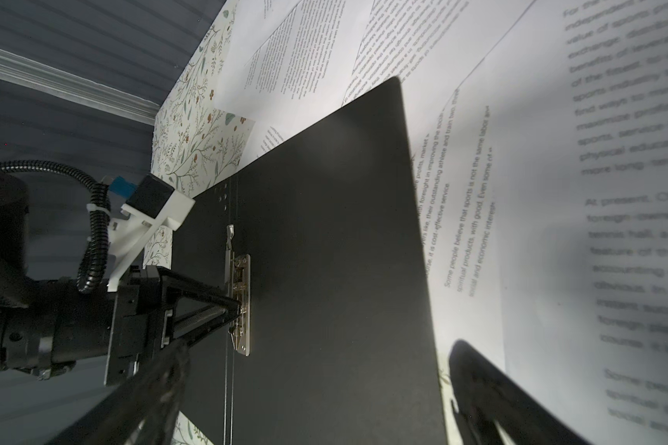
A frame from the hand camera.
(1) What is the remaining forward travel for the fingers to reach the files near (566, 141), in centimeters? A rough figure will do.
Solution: 6 cm
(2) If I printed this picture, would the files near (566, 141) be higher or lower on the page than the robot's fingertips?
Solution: higher
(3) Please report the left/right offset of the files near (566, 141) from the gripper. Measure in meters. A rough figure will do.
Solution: right 0.11 m
